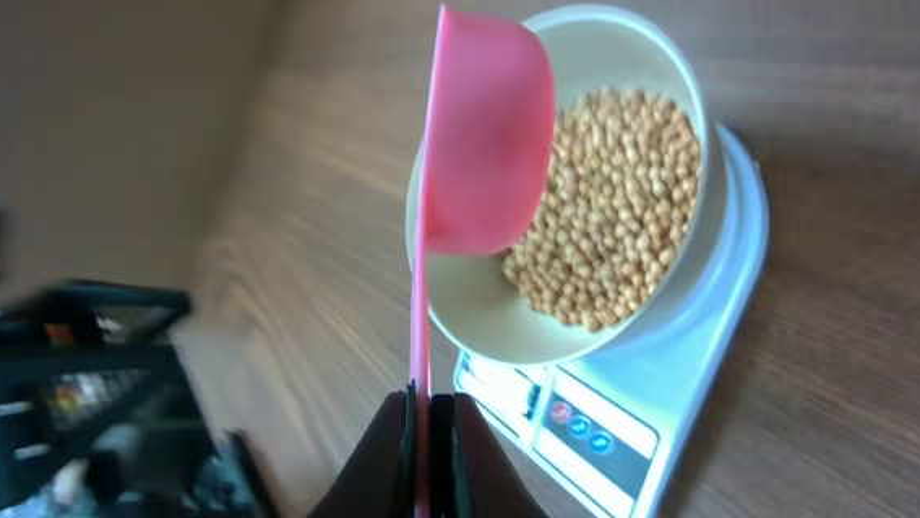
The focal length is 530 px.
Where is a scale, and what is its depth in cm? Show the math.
Position in the image: (596, 413)
Endpoints: (532, 457), (765, 250)
Size in the image = √((765 - 532)² + (457 - 250)²) = 312 px
Physical size ≈ 17.1 cm
Depth = focal length · physical size / size in the image = 530 · 17.1 / 312 = 29.0 cm
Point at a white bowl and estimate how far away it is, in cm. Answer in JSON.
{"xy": [607, 47], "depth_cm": 24.8}
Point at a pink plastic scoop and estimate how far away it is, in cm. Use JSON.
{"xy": [492, 94], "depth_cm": 13.2}
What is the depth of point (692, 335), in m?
0.249
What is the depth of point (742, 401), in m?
0.247
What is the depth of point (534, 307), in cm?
29.2
